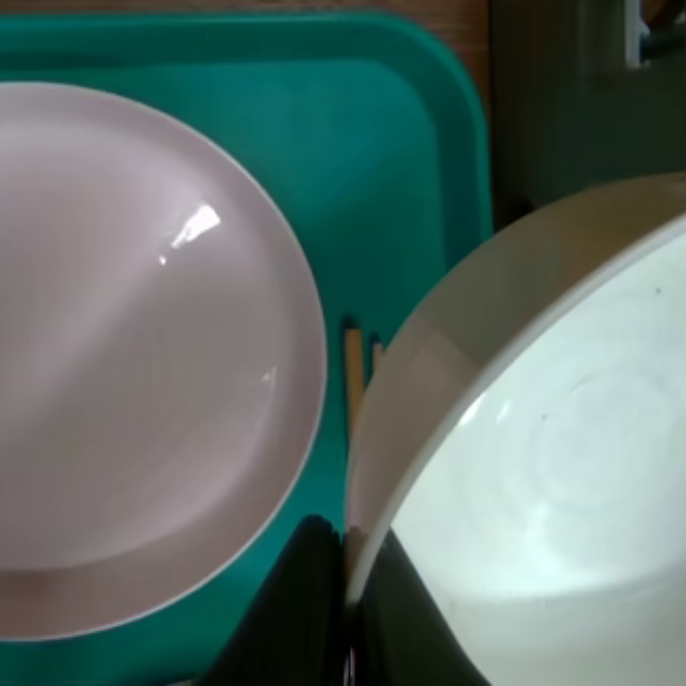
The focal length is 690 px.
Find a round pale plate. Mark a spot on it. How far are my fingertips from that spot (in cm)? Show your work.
Where the fingertips would meet: pixel (339, 549), depth ≈ 9.5 cm
Round pale plate: pixel (20, 336), depth ≈ 23.7 cm
Forward = object depth - fingertip depth = 23.7 - 9.5 = 14.2 cm
Right of the fingertips ≈ -11.1 cm
Down from the fingertips ≈ -2.3 cm
Straight-line distance = √(forward² + right² + down²) = √(14.2² + (-11.1)² + (-2.3)²) = 18.2 cm
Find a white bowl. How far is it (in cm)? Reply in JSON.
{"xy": [672, 515], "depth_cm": 13.1}
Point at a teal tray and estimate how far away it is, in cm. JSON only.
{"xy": [332, 98], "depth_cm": 26.1}
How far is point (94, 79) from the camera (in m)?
0.238
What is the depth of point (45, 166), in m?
0.228
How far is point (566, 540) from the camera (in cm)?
13.0
